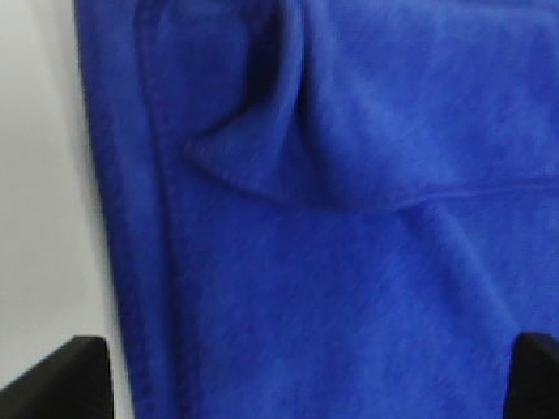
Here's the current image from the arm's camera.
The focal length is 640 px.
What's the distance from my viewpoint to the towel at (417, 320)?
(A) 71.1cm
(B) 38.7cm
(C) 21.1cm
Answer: C
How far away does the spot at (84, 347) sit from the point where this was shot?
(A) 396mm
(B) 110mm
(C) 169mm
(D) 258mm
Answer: B
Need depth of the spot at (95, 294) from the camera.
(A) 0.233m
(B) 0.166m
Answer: B
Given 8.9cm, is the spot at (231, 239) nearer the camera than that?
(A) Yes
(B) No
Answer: B
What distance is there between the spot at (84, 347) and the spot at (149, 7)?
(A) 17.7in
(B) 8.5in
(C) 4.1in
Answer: C
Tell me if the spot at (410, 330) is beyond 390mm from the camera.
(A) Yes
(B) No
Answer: B
